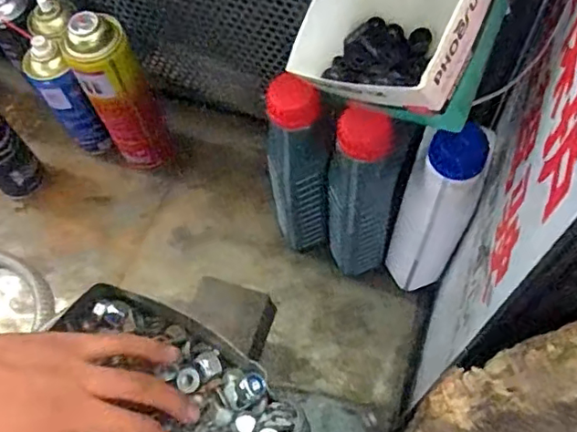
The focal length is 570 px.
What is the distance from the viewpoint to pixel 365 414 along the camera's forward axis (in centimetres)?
63.0

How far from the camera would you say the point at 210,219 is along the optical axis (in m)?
0.750

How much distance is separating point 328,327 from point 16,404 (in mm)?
397

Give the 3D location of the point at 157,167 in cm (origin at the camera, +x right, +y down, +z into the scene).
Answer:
(-18.1, -6.7, 79.2)

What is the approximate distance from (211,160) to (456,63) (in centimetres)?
51.6

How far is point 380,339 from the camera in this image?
2.181 ft

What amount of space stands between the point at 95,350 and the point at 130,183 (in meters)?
0.437

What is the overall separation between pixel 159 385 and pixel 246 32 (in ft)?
1.501

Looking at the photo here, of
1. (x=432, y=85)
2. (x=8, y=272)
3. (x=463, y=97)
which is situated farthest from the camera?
(x=8, y=272)

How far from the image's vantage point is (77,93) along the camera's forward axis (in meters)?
0.686

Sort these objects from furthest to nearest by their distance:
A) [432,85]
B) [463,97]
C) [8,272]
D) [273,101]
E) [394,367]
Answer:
1. [8,272]
2. [394,367]
3. [273,101]
4. [463,97]
5. [432,85]

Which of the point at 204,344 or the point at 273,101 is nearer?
the point at 204,344

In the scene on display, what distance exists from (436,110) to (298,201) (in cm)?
29.4

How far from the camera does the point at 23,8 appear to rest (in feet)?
2.328

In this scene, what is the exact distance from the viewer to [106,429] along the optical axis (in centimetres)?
34.6

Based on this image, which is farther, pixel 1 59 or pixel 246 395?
pixel 1 59

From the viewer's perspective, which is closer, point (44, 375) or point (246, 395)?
point (44, 375)

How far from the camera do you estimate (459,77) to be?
0.323 metres

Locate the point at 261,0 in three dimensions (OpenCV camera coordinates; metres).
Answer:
(-0.030, -0.238, 0.631)

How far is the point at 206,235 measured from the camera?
0.741m

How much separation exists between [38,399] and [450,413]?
23.6cm

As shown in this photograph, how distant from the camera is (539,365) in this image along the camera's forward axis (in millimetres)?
248

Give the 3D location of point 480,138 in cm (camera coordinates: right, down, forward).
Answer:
(15.2, -6.1, 45.3)
